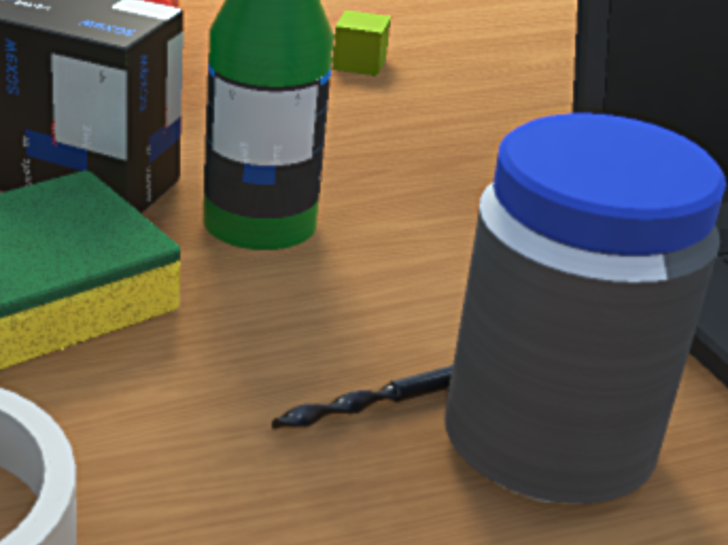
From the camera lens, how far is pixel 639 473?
408 mm

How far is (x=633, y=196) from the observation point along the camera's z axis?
0.359m

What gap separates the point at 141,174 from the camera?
525mm

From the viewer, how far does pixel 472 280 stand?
39.4 cm

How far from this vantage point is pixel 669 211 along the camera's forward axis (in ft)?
1.166

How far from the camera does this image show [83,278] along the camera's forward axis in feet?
1.443

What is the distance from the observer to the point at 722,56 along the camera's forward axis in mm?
542

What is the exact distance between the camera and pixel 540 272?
365mm
